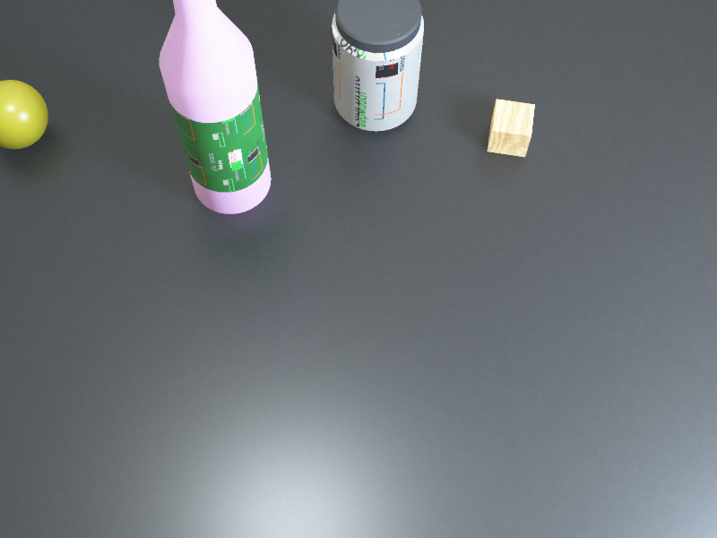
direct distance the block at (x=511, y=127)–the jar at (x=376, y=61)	153 millimetres.
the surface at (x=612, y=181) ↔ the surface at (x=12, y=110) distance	581 millimetres.
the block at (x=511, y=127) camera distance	910 millimetres.
